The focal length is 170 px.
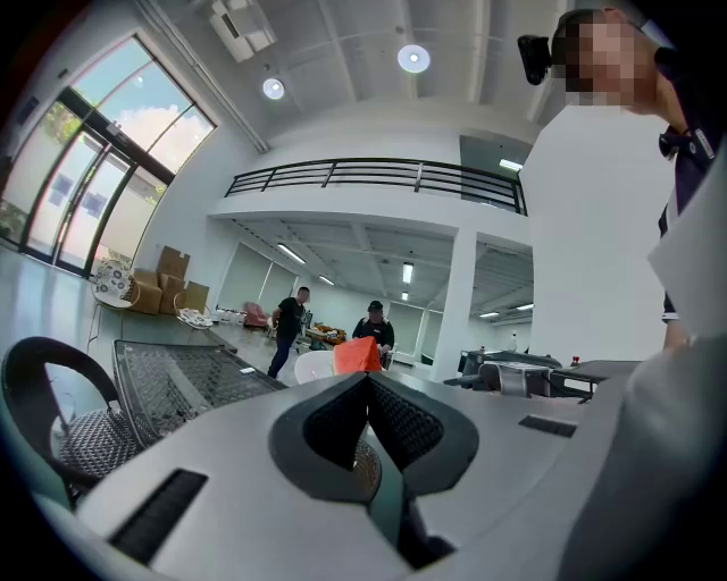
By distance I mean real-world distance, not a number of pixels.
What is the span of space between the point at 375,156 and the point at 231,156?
3.472 m

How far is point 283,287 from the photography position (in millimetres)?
5951

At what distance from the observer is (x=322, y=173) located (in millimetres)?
2573

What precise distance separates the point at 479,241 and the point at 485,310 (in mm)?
4043

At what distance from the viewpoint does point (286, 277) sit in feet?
19.709

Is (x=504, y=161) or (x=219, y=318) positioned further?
(x=219, y=318)

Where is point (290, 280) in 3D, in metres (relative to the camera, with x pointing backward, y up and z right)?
(-6.222, 0.313, -2.883)

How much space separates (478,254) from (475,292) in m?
2.415

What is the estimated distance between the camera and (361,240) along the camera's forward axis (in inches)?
110.97

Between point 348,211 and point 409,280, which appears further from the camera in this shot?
point 409,280

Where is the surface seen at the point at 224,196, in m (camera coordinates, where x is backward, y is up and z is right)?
(-3.086, 2.188, -3.348)

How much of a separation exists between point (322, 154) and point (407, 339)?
5.778 metres

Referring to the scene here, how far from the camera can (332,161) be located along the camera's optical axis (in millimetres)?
2512

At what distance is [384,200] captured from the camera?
6.389 feet

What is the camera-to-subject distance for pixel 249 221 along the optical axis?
3.434m

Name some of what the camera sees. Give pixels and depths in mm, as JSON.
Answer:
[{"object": "watermelon", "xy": [356, 356], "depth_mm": 185}]

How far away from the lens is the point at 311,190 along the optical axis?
2274 millimetres

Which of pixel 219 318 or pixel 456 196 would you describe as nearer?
pixel 456 196
